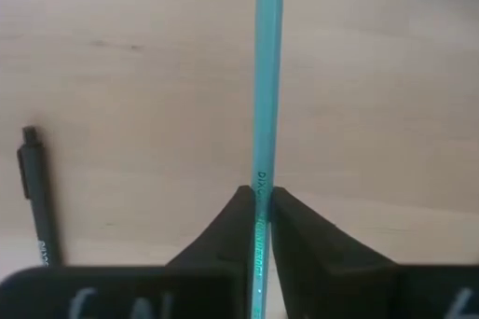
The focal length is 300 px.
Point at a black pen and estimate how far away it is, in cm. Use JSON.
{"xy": [31, 151], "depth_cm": 16.0}
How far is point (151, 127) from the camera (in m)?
0.17
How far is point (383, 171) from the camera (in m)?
0.18
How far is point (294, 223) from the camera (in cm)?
7.7
